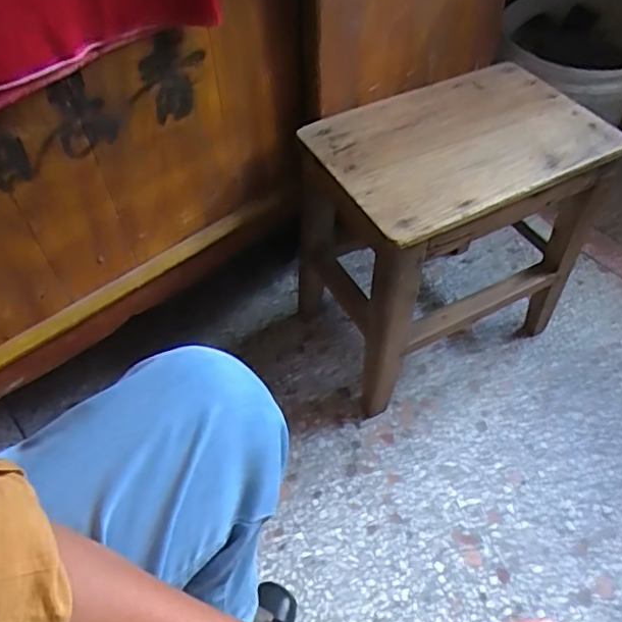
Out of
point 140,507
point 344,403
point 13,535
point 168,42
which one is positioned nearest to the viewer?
point 13,535

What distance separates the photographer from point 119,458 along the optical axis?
1.161 ft

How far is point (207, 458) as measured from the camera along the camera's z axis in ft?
1.189

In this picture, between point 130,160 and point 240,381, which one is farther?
point 130,160

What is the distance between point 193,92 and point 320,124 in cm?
15.9

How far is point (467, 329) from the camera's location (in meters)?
0.901

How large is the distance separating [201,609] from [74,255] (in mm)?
400

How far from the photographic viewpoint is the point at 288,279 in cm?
97.3

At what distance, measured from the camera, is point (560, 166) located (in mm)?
616

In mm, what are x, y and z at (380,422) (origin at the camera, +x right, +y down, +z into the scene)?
(98, 156, 810)

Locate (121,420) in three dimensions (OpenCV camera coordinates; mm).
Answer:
(-117, 68, 364)

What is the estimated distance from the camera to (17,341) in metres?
0.607

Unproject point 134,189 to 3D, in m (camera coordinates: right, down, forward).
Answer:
(-0.187, -0.129, 0.619)

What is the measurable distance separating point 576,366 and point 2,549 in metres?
0.801

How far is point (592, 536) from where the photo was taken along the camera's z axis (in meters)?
0.710

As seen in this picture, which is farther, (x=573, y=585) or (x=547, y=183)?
(x=573, y=585)

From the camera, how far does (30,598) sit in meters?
0.283

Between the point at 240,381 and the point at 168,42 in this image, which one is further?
the point at 168,42

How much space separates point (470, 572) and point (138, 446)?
498 millimetres

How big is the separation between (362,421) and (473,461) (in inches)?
6.17

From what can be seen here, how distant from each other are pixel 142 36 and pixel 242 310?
0.510m

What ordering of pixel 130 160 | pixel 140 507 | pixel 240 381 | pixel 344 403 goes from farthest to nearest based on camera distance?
pixel 344 403, pixel 130 160, pixel 240 381, pixel 140 507

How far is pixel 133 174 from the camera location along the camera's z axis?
0.607 meters
